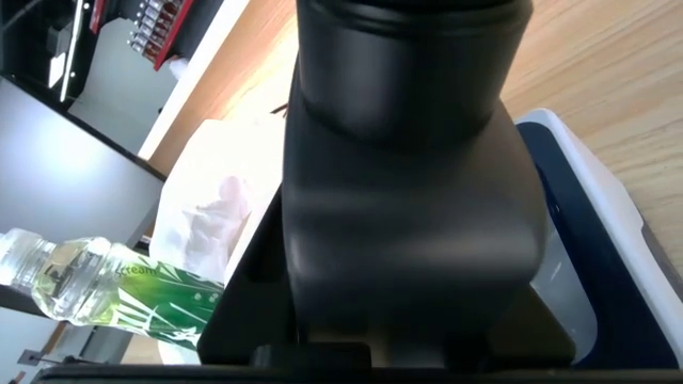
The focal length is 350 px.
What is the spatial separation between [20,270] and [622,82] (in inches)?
15.47

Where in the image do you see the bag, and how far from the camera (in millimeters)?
(213, 203), 395 millimeters

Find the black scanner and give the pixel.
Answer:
(406, 213)

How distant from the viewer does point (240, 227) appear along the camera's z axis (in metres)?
0.439

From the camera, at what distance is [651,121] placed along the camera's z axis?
0.167 metres

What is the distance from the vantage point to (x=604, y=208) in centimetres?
10.2

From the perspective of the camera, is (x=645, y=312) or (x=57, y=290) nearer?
(x=645, y=312)

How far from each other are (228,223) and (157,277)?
0.151 meters

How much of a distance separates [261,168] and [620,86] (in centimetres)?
30.1

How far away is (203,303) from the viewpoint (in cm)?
29.7

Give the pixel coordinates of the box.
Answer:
(598,288)

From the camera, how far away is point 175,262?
39.7 cm

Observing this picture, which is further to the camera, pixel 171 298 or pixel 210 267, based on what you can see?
pixel 210 267

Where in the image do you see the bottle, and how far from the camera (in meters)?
(96, 288), 0.253 meters

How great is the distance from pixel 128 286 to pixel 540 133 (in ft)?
0.943

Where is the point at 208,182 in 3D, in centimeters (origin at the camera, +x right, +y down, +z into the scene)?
(-14.2, -1.0, 37.5)

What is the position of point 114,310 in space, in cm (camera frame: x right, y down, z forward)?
(-17.0, 8.9, 26.2)

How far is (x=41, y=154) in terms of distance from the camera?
23.11 inches

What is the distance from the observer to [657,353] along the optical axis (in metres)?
0.086

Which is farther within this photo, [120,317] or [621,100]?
[120,317]

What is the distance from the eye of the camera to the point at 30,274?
0.793ft
